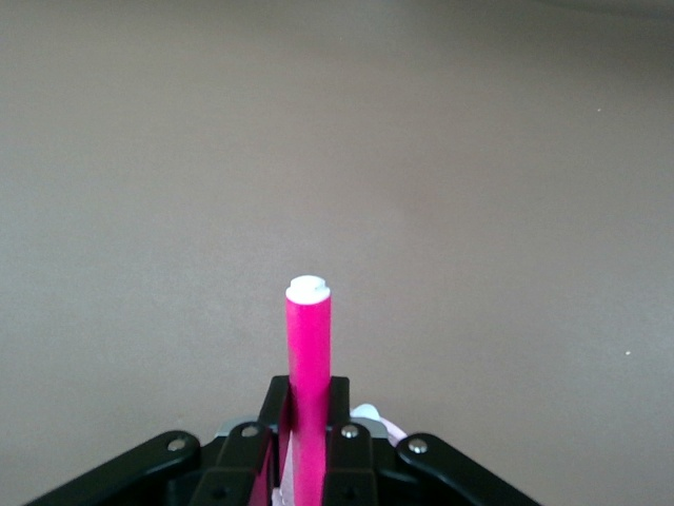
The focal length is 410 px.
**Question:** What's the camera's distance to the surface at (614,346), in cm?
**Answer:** About 30.5cm.

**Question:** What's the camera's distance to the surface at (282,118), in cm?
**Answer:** About 37.4cm.

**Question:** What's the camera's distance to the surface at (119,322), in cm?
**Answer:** About 30.9cm.

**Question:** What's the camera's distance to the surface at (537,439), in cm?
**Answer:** About 28.3cm.

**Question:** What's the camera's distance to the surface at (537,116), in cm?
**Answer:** About 37.6cm.

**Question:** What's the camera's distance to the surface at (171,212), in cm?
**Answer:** About 34.1cm.

